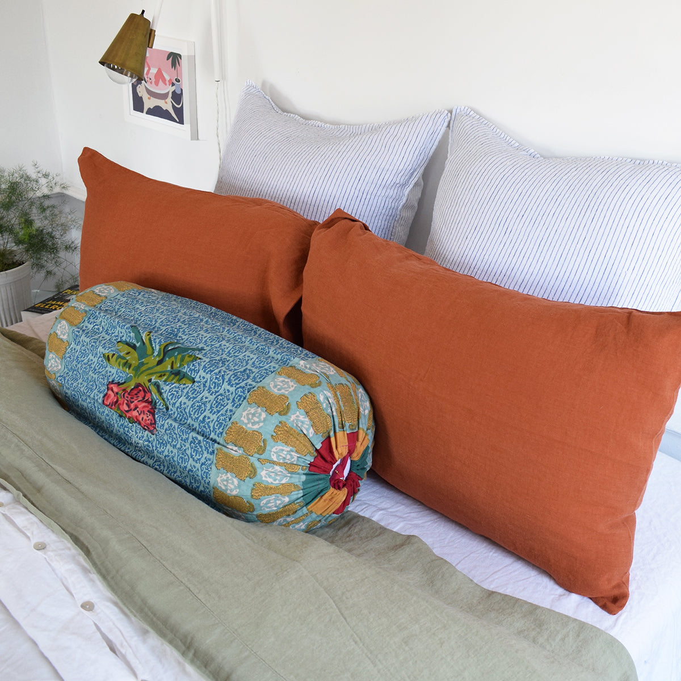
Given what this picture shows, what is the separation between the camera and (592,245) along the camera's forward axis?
0.89m

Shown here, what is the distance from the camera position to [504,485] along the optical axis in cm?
72

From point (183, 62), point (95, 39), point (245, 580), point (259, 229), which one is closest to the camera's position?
point (245, 580)

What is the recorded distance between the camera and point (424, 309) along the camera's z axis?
0.79m

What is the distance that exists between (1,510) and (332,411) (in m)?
0.40

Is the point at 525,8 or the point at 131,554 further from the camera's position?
the point at 525,8

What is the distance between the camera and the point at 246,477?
0.72 m

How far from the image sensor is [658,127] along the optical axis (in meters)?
0.95

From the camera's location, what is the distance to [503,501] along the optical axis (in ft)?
2.38

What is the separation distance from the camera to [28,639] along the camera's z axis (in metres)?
0.58

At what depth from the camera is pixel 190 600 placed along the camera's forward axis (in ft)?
2.02

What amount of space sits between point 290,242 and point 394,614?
59 centimetres

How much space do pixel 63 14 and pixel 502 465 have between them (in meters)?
2.29

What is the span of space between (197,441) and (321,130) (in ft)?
2.67

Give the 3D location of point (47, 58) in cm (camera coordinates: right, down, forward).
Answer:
(-110, -106, 237)

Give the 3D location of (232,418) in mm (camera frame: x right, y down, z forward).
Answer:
(-127, 91, 738)

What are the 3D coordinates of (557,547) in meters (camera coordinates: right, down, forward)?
(0.25, 0.23, 0.71)

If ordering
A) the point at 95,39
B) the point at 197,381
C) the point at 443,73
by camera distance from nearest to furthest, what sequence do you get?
the point at 197,381
the point at 443,73
the point at 95,39

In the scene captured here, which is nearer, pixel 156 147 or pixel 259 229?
pixel 259 229

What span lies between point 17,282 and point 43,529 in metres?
1.59

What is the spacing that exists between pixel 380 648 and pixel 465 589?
183 mm

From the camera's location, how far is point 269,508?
0.74m

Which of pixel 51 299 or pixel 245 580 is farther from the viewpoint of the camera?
pixel 51 299
